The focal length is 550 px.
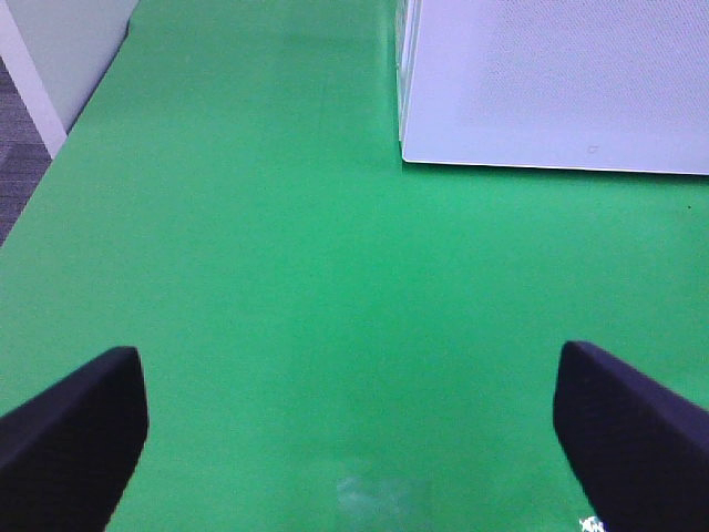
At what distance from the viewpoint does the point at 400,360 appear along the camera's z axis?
1.319 feet

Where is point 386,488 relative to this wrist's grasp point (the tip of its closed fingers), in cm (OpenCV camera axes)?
(2.1, 12.1, 22.2)

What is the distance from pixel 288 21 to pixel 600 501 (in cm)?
73.8

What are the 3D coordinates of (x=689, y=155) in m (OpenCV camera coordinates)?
(0.319, -0.081, 0.522)

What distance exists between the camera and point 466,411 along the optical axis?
1.235ft

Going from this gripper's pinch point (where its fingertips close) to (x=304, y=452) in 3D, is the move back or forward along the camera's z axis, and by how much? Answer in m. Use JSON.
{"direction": "forward", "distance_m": 0.236}

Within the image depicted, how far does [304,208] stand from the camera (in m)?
0.507

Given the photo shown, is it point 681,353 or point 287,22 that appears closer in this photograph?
point 681,353

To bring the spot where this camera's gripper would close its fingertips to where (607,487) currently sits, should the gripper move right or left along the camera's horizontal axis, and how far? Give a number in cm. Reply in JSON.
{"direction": "right", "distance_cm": 4.7}

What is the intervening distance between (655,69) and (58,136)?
0.605 meters

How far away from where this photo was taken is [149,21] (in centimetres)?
74.0

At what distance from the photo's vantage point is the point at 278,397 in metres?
0.382

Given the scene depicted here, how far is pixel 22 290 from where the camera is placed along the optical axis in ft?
1.446

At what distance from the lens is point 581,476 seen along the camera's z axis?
0.110 metres

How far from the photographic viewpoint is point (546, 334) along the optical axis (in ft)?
1.376

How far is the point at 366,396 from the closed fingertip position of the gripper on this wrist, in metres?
0.274

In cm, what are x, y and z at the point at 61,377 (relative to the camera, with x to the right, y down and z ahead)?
(-20.6, 9.6, 39.1)

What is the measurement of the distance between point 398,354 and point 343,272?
87mm

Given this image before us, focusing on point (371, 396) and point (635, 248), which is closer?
point (371, 396)

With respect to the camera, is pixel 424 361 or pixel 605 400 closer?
pixel 605 400

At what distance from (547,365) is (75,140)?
1.643ft

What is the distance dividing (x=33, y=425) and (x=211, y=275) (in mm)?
375

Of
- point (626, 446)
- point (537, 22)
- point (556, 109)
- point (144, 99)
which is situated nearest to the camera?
point (626, 446)

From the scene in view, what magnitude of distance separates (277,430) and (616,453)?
0.299 meters

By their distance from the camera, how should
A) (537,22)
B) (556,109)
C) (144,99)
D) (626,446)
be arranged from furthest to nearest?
(144,99)
(556,109)
(537,22)
(626,446)

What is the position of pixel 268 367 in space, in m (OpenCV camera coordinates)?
(-0.061, 0.091, 0.398)

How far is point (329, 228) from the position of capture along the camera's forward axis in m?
0.490
